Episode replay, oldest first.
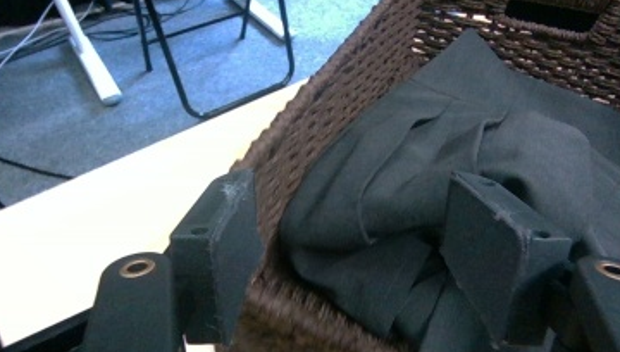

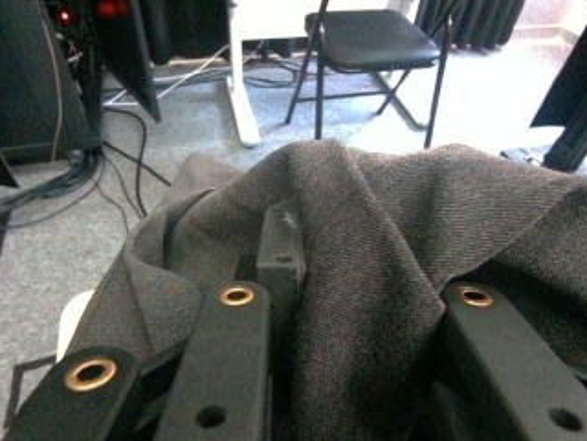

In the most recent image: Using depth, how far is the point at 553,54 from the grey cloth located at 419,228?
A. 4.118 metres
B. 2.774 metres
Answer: B. 2.774 metres
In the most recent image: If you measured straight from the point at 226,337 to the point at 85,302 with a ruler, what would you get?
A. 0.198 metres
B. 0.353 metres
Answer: B. 0.353 metres
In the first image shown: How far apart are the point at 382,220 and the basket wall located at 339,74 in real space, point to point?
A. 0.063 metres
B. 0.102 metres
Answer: B. 0.102 metres
